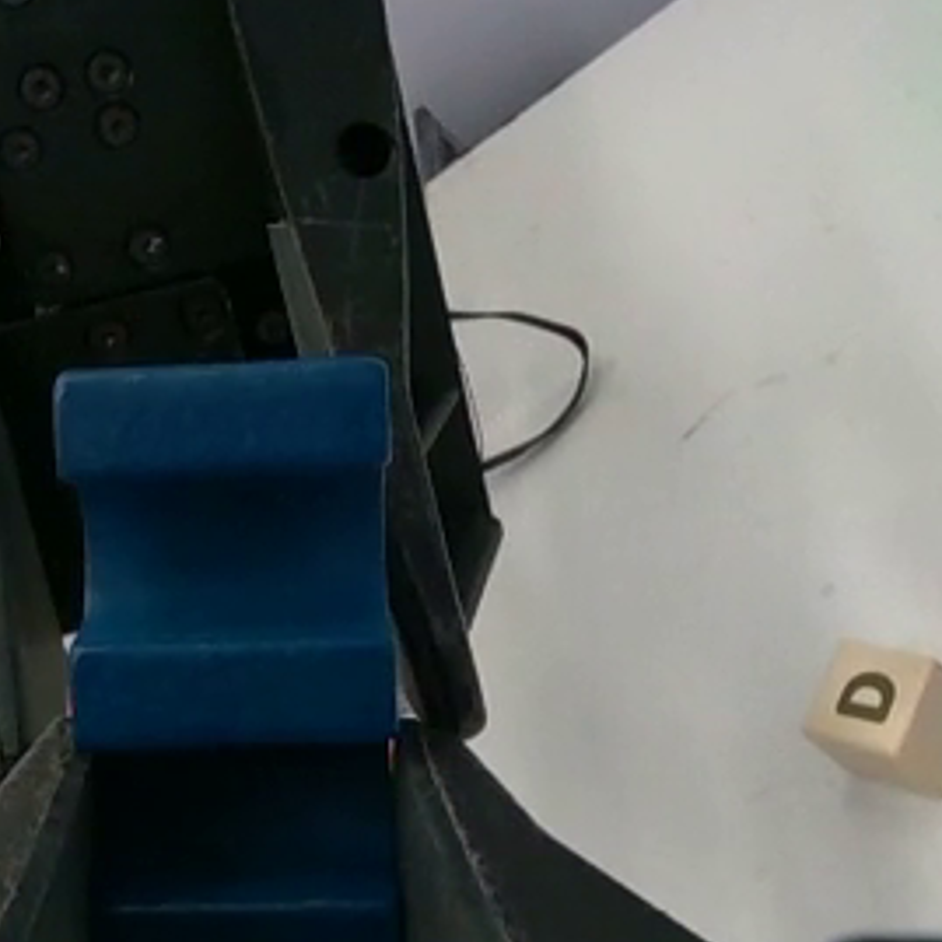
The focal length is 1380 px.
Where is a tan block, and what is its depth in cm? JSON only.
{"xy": [894, 719], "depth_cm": 35.2}
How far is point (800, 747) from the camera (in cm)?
40.0
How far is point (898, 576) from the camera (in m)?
0.404
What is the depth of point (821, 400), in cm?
45.9
